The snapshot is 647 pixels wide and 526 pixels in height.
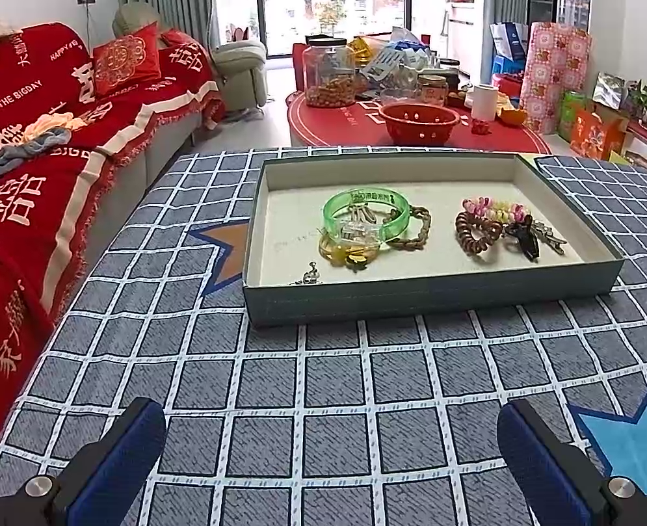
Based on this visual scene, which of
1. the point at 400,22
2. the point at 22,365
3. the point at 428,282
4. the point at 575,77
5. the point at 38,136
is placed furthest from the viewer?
the point at 400,22

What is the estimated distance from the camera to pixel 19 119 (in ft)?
3.997

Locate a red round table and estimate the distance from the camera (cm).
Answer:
(337,127), 99.5 cm

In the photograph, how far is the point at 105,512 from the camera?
6.5cm

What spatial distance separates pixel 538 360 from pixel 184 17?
3529 millimetres

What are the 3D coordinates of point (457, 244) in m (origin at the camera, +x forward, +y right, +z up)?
(0.331, 0.114, 0.016)

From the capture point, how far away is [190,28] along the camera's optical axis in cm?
281.3

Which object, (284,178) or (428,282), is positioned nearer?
(428,282)

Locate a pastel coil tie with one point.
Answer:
(495,207)

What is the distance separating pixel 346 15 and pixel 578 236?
4648 mm

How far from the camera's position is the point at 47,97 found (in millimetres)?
1411

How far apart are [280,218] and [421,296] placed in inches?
6.82

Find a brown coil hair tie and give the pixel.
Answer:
[475, 235]

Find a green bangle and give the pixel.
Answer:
(367,214)

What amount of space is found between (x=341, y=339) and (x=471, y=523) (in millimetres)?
140

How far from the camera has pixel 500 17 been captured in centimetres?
273.3

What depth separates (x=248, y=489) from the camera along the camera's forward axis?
17.5cm

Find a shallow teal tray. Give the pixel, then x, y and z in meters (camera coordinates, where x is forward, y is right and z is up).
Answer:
(430, 292), at (0.256, 0.070, -0.019)

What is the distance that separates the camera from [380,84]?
119.9 centimetres

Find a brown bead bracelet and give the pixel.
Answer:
(417,230)

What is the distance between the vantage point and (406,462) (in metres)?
0.183

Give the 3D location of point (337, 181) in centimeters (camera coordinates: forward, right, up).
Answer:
(42.8, 1.5, 8.9)

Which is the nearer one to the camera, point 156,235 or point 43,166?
point 156,235
